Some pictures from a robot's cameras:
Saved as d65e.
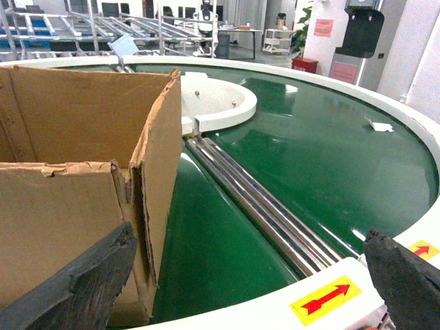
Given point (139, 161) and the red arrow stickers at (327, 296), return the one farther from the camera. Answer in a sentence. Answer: Of the two, point (139, 161) and the red arrow stickers at (327, 296), the farther is the red arrow stickers at (327, 296).
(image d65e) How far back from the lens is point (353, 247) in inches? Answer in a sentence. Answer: The estimated depth of point (353, 247) from the camera is 16.7 inches.
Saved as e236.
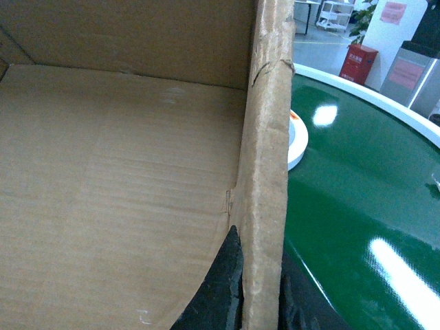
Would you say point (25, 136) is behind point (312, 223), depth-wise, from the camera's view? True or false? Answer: false
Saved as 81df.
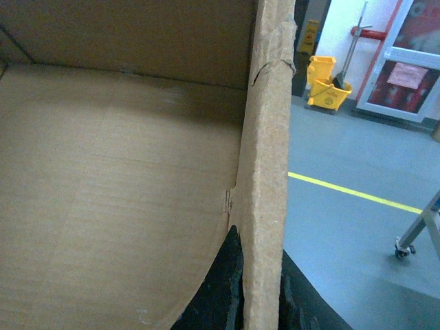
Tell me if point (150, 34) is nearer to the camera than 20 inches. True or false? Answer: true
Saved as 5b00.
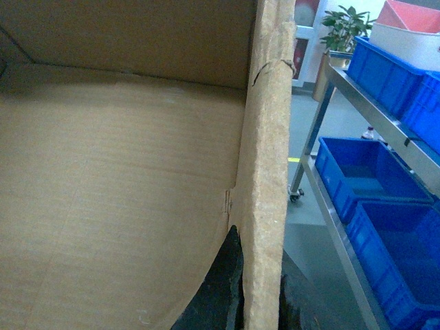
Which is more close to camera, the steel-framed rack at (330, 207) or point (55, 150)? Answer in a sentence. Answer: Of the two, the steel-framed rack at (330, 207) and point (55, 150), the one nearest the camera is point (55, 150).
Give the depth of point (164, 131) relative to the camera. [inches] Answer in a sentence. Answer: From where the picture was taken, point (164, 131) is about 11.2 inches away.
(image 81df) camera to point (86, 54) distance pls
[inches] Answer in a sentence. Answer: From the lens, point (86, 54) is about 11.3 inches away.
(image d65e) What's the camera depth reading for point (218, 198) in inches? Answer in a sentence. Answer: The distance between the lens and point (218, 198) is 20.6 inches.
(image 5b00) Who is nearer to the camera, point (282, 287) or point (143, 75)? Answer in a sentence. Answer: Of point (282, 287) and point (143, 75), nearest the camera position is point (282, 287).
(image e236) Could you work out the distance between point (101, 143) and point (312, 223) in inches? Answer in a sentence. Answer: Point (312, 223) lies at a distance from point (101, 143) of about 18.6 inches.
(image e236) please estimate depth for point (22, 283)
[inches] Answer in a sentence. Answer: The distance from the camera to point (22, 283) comes out to 9.1 inches.
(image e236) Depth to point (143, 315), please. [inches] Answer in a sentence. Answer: The distance from the camera to point (143, 315) is 8.7 inches.
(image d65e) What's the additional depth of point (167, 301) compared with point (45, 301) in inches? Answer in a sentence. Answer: With point (45, 301) set to zero depth, point (167, 301) sits at 10.4 inches.
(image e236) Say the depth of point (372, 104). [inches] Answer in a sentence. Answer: As far as I can tell, point (372, 104) is 48.2 inches from the camera.
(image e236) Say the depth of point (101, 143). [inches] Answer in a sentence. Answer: Point (101, 143) sits 11.2 inches from the camera.
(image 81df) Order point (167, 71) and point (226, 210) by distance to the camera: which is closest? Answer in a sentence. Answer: Comparing point (167, 71) with point (226, 210), the nearer to the camera is point (226, 210).
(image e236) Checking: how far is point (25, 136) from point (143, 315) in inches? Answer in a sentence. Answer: A straight line from point (25, 136) to point (143, 315) would be 8.6 inches long.
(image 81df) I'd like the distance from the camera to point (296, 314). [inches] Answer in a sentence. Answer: Point (296, 314) has a depth from the camera of 2.4 inches.
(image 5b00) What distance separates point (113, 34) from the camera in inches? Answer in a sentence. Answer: The camera is separated from point (113, 34) by 9.9 inches.
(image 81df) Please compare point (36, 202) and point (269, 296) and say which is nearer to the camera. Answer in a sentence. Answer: Of point (36, 202) and point (269, 296), the camera is closer to point (269, 296).
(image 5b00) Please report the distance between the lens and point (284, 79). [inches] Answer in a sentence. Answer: From the lens, point (284, 79) is about 3.4 inches away.
